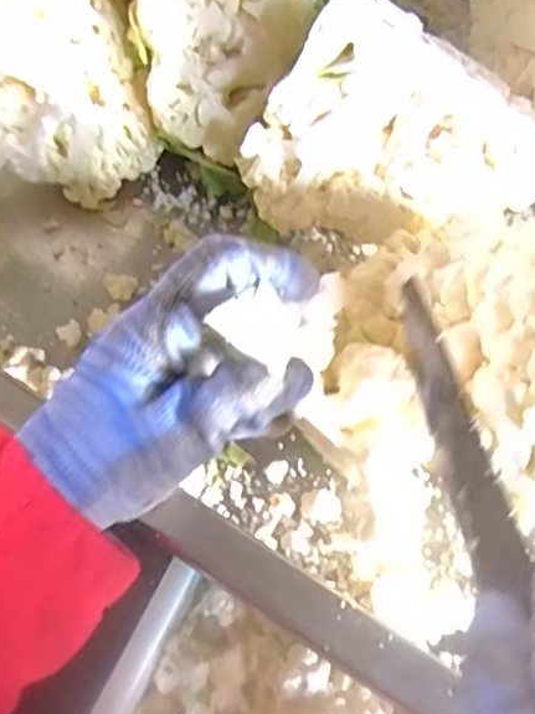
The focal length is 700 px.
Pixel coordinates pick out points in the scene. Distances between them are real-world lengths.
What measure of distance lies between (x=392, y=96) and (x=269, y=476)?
19.9 cm

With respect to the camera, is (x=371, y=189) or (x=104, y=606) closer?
(x=104, y=606)

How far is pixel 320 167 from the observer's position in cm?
36.3

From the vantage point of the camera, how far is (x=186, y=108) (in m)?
0.385

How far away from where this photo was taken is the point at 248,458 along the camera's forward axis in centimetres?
34.8

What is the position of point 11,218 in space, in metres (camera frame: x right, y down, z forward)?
(-0.151, -0.082, 0.409)

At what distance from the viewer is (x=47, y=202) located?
408 mm

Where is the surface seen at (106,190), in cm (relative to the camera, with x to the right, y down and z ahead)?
(-9.4, -9.7, 40.3)

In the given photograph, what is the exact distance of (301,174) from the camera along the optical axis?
1.188ft

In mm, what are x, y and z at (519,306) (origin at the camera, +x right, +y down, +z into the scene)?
(91, -18, 254)

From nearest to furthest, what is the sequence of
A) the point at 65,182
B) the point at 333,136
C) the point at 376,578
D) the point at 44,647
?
the point at 44,647 → the point at 376,578 → the point at 333,136 → the point at 65,182

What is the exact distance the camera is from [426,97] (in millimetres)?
345

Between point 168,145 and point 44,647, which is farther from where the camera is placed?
point 168,145

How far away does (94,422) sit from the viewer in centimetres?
23.6

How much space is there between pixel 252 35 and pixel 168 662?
383mm

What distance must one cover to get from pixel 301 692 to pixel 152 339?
0.275 metres

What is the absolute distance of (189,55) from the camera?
37.2 centimetres

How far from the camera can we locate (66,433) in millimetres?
237

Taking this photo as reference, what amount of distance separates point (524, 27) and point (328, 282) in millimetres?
219

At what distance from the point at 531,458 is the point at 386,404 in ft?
0.197

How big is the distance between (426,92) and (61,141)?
0.643 ft

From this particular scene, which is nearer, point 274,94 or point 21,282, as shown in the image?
point 274,94

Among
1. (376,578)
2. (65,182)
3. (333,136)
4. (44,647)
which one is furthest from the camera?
(65,182)
